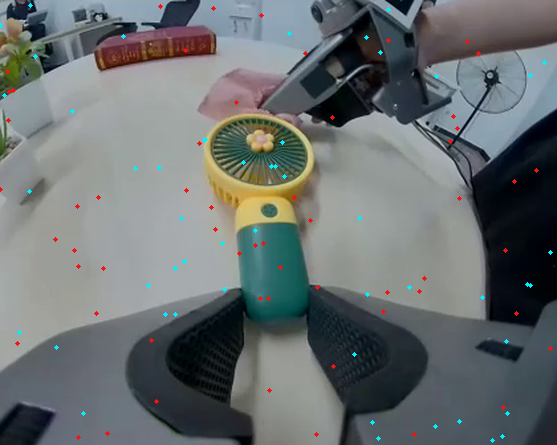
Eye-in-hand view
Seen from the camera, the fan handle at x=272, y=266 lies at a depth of 0.117 metres.
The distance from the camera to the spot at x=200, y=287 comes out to 0.117 metres.
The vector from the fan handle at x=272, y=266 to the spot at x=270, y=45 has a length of 0.686 metres.
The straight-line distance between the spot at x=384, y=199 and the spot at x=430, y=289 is 0.093 metres.
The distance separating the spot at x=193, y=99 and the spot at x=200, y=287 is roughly 0.248 metres.
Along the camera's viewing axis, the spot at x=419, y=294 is 0.140 metres out.
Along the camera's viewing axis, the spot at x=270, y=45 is 0.486 metres out.
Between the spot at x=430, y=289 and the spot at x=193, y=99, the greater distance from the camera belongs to the spot at x=193, y=99.
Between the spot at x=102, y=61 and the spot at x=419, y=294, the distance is 0.629 metres.
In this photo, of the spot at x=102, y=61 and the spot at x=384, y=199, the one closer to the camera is the spot at x=384, y=199.
